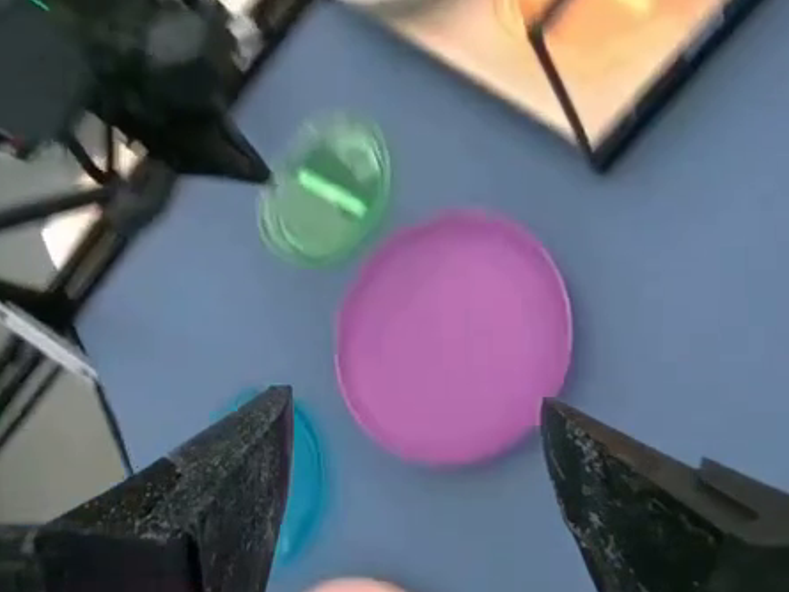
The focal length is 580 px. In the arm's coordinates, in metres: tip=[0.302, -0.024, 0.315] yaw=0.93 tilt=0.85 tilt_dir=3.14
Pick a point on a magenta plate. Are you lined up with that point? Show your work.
Magenta plate: pixel (454, 314)
Where the gripper would land if lowered vertically: (653, 456)
Error right in the picture ≈ -0.128 m
Error up in the picture ≈ 0.112 m
Picture right, in the arm's axes = (cos(yaw), sin(yaw)) = (cos(0.93), sin(0.93)) = (0.598, 0.802)
Picture up, in the arm's axes = (-sin(yaw), cos(yaw)) = (-0.802, 0.598)
Move = error right × picture right + error up × picture up = -0.128 × (0.598, 0.802) + 0.112 × (-0.802, 0.598) = (-0.166, -0.036) m
Goal = tip + move = (0.302, -0.024) + (-0.166, -0.036) = (0.136, -0.060) m
Distance to move = √((-0.166)² + (-0.036)²) = 0.170 m
Lined up (within 0.02 m)? 0.170 ≥ 0.02, so no
